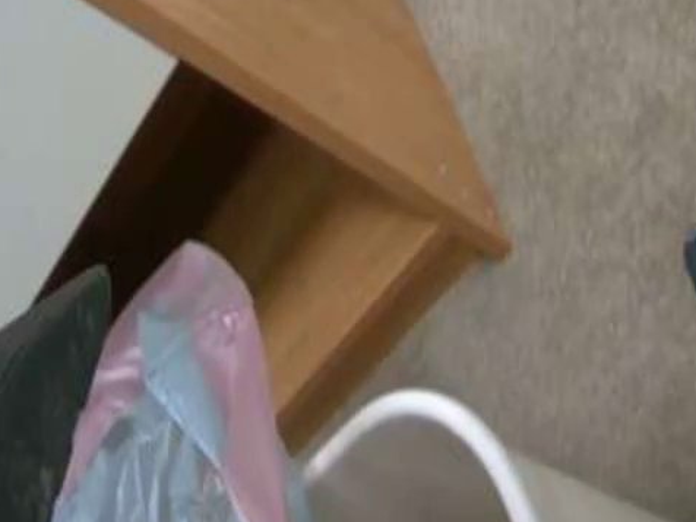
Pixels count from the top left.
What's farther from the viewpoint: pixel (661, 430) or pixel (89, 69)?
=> pixel (661, 430)
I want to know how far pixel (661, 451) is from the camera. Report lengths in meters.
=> 0.432 m
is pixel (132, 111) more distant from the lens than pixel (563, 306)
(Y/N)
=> N
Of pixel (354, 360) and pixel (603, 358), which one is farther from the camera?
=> pixel (354, 360)
